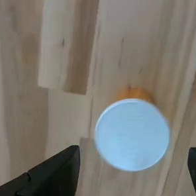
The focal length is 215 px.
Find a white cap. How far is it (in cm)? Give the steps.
Position in the image: (132, 134)
Endpoints: (105, 161), (158, 109)
Size in pixels = sqrt((158 - 105)^2 + (161 - 109)^2) = 74 px
True size: about 4.6 cm
Depth = focal length * true size / size in pixels = 215 * 4.6 / 74 = 13.4 cm
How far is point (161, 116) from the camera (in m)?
0.127
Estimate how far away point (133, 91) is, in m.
0.185
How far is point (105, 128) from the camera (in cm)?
13.1
